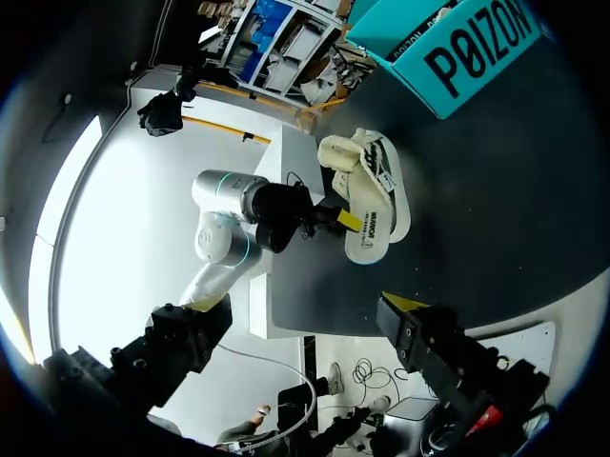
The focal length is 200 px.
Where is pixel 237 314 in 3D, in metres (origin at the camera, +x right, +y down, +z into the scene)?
(-0.560, 0.725, 1.479)

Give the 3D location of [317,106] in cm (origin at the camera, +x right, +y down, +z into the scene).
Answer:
(13.4, -133.7, 193.3)

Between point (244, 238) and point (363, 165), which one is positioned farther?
point (244, 238)

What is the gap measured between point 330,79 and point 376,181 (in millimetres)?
2345

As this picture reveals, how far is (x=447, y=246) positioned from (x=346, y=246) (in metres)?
0.161

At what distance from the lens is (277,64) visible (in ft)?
5.295

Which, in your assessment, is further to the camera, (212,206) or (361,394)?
(361,394)

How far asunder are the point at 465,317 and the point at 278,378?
177.6cm

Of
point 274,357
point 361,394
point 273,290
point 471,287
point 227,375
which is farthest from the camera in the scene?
point 274,357

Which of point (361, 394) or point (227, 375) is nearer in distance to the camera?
point (361, 394)

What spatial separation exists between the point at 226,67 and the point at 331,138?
107.54 inches

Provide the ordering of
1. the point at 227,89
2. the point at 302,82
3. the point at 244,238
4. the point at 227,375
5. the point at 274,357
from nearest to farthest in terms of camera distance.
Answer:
the point at 244,238 → the point at 227,375 → the point at 274,357 → the point at 227,89 → the point at 302,82

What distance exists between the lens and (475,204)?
0.700 ft

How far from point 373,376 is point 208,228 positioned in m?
1.380

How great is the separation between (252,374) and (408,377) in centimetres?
122.3

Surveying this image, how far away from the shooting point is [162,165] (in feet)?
4.872

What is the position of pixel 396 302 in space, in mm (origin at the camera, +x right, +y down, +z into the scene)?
(48, 40, 93)

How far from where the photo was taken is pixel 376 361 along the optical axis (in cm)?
105.9

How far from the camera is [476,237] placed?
207 millimetres

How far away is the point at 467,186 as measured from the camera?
226 millimetres

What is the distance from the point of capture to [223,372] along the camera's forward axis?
1.208 meters

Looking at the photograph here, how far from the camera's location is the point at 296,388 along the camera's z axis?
3.485ft

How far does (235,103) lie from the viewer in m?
1.919
